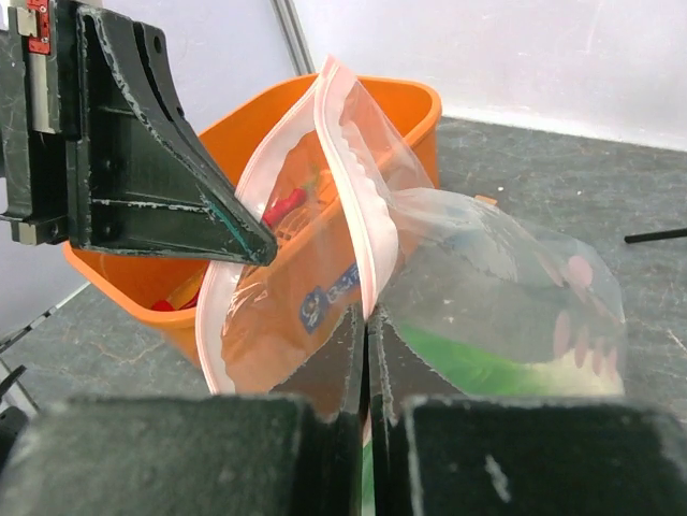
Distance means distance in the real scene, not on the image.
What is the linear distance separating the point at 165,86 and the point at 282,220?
82 millimetres

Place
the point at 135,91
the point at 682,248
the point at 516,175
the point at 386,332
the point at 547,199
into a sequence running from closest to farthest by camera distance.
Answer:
the point at 386,332, the point at 135,91, the point at 682,248, the point at 547,199, the point at 516,175

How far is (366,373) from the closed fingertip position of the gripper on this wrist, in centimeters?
5.4

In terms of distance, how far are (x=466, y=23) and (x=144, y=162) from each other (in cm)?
62.8

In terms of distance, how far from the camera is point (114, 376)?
1.839 ft

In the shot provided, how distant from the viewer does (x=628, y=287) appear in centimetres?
44.6

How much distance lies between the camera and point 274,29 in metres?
0.901

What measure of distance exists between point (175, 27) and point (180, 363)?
21.86 inches

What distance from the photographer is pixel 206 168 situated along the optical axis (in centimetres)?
21.6

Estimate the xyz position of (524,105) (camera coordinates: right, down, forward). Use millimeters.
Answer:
(283, -237, 706)

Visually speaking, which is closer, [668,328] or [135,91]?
[135,91]

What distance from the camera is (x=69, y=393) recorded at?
561 millimetres

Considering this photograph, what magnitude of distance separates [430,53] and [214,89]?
1.286 feet

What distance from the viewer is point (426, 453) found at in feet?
0.103

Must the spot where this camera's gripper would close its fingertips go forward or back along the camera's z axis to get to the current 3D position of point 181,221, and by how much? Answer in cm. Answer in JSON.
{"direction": "forward", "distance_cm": 6.8}

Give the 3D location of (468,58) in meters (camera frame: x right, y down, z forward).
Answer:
(0.198, -0.314, 0.719)

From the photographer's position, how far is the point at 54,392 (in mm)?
569

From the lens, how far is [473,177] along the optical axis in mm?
640

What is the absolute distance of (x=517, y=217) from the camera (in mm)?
563

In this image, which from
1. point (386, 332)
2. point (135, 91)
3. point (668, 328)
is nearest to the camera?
point (386, 332)

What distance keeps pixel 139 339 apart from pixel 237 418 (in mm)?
620

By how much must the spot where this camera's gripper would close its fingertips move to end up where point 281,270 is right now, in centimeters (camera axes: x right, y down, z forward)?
(-3.7, -1.1, 7.6)

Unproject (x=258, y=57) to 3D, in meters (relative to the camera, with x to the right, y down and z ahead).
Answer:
(-0.161, -0.383, 0.898)

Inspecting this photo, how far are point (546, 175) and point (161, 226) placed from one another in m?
0.531

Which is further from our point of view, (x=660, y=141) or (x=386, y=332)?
(x=660, y=141)

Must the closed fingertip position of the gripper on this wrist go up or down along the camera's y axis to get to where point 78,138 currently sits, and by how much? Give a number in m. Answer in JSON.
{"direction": "up", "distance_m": 0.066}

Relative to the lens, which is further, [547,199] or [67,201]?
[547,199]
